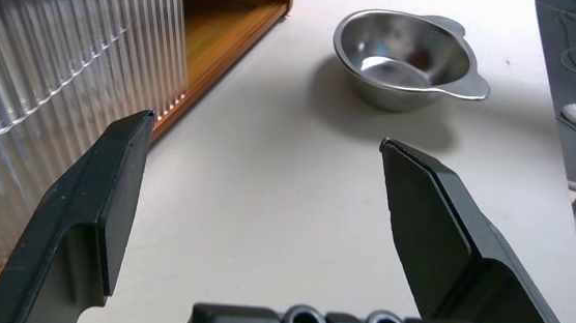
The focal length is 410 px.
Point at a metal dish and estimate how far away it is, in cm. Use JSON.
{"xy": [406, 60], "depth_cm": 37.3}
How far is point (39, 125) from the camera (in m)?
0.187
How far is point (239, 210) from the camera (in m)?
0.245
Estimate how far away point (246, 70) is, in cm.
36.9
